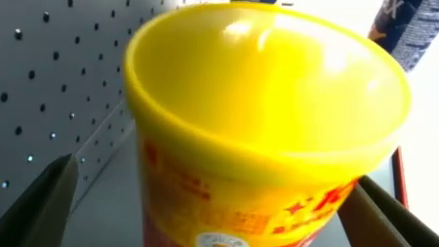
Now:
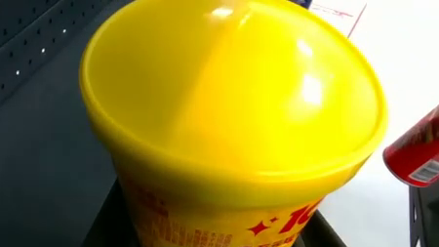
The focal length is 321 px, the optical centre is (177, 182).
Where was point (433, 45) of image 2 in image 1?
out of view
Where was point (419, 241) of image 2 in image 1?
out of view
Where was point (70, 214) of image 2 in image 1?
out of view
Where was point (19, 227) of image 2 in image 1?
out of view
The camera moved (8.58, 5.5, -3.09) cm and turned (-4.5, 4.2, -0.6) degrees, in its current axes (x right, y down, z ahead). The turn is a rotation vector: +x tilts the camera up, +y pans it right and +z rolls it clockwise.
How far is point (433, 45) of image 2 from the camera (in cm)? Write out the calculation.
Match in image 1: out of view, so can't triangulate
Estimated depth ~ 85.2 cm
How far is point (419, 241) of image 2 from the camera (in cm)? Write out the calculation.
Match in image 1: out of view, so can't triangulate
Estimated depth ~ 44.6 cm
